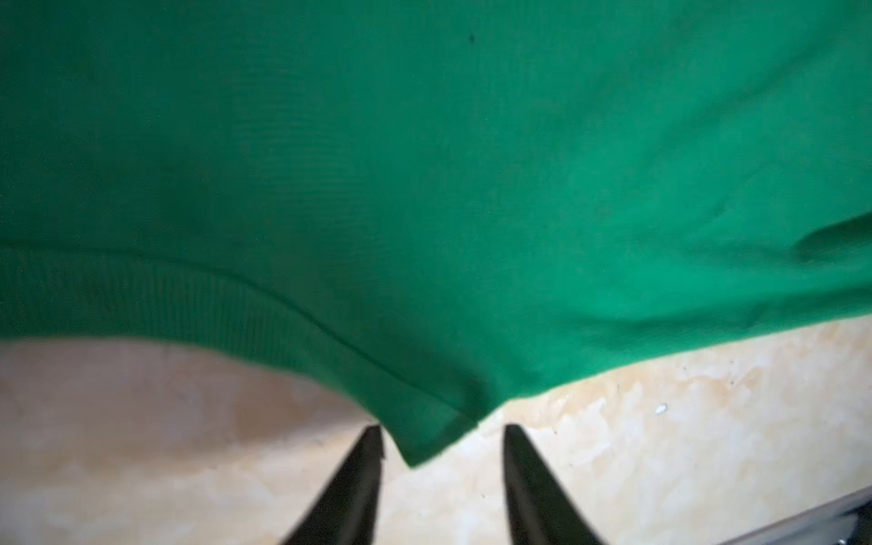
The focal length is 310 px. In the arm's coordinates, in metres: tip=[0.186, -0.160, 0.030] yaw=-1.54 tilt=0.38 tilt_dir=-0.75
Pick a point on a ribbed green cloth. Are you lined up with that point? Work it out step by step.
Ribbed green cloth: pixel (449, 205)
Going straight down, the gripper lands at: (425, 407)
Gap right in the picture ≈ 0.008 m
Gap up in the picture ≈ 0.068 m
Picture right, in the arm's axes = (cos(yaw), sin(yaw)) = (cos(-1.54), sin(-1.54)) = (0.031, -1.000)
Picture up, in the arm's axes = (-sin(yaw), cos(yaw)) = (1.000, 0.031)
Move = gap right * picture right + gap up * picture up = 0.008 * (0.031, -1.000) + 0.068 * (1.000, 0.031) = (0.068, -0.006) m
New position = tip + move = (0.186, -0.160) + (0.068, -0.006) = (0.254, -0.166) m
Length of the move = sqrt(0.068^2 + (-0.006)^2) = 0.068 m
Lined up (within 0.02 m)? 0.068 >= 0.02, so no
